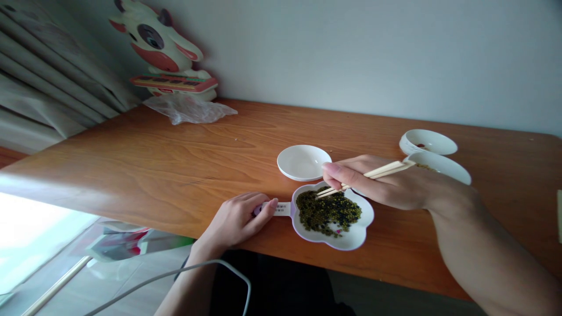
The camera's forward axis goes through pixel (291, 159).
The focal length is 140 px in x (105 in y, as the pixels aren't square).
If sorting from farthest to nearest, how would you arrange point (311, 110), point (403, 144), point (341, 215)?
point (311, 110) > point (403, 144) > point (341, 215)

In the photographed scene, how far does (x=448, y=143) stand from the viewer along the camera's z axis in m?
0.349

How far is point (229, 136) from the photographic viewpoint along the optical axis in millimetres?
422

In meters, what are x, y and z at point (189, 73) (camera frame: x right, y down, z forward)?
(-0.354, -0.394, 0.473)

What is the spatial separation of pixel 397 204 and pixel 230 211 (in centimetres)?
22.6

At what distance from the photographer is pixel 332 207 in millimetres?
268

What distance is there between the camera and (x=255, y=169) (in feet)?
1.110

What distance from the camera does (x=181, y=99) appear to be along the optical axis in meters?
0.469

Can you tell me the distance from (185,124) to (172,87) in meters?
0.168

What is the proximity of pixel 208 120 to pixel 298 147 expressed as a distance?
35.2 cm

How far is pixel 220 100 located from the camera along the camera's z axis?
596 millimetres

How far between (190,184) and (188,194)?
3.2cm

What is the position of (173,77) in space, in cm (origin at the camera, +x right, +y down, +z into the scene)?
(-41.2, -37.8, 47.4)

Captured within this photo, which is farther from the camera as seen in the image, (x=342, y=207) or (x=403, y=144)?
(x=403, y=144)

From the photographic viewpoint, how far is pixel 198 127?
45.1cm

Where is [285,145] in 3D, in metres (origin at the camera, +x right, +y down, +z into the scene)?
(-0.018, -0.052, 0.401)

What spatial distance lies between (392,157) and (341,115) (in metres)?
0.275

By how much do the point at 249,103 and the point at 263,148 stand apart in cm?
35.3

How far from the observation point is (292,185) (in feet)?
1.025

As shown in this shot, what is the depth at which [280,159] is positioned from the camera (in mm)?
317

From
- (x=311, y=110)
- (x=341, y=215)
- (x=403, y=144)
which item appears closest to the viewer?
(x=341, y=215)

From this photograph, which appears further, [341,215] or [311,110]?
[311,110]

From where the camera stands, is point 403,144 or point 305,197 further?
point 403,144
